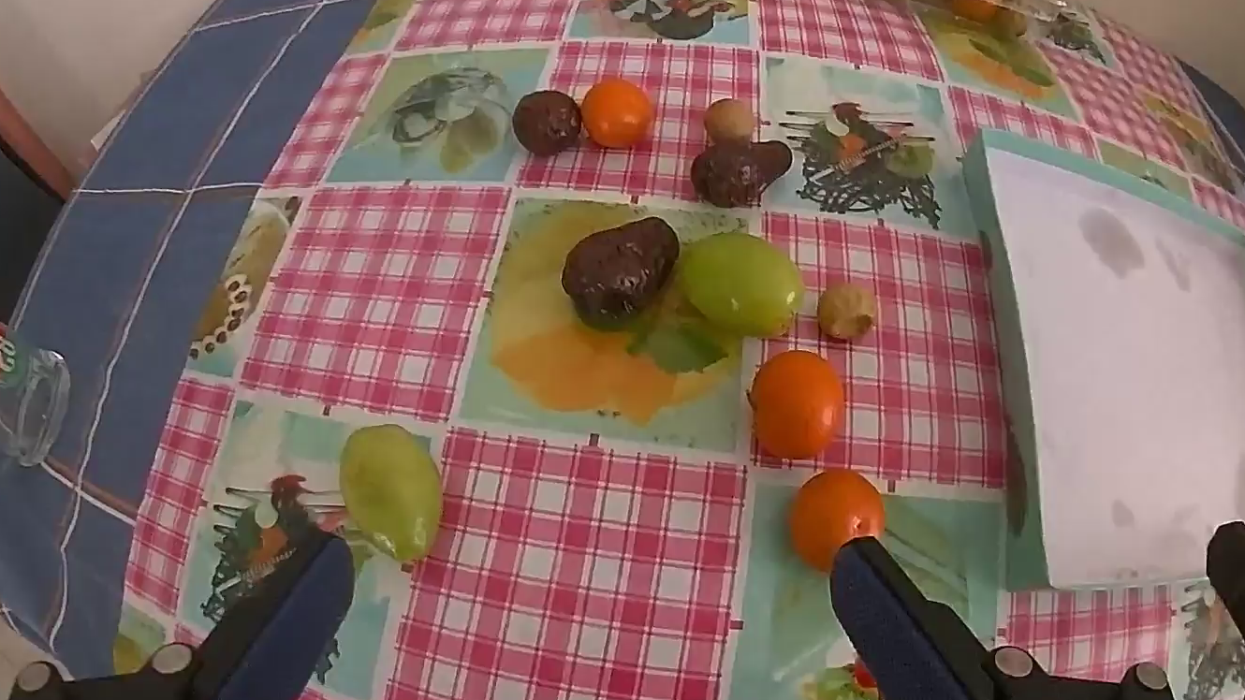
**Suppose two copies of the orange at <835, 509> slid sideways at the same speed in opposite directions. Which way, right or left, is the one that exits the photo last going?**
left

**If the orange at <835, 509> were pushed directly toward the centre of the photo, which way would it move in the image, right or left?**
left

